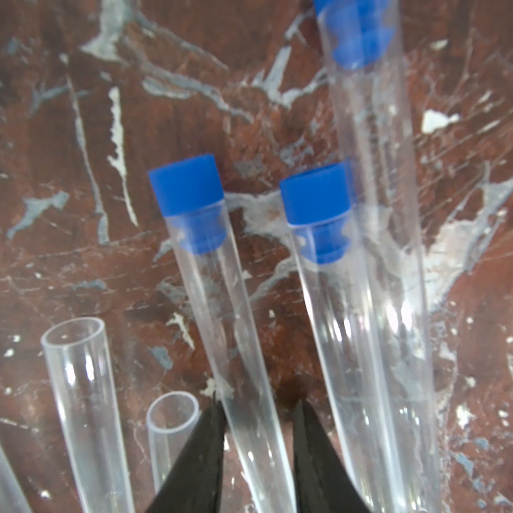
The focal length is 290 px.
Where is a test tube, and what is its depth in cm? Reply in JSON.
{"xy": [265, 473], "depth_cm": 10.0}
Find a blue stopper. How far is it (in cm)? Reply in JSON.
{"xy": [313, 191], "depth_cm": 6.3}
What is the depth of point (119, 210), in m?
0.079
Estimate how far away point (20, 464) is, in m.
0.105
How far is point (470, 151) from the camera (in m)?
0.072
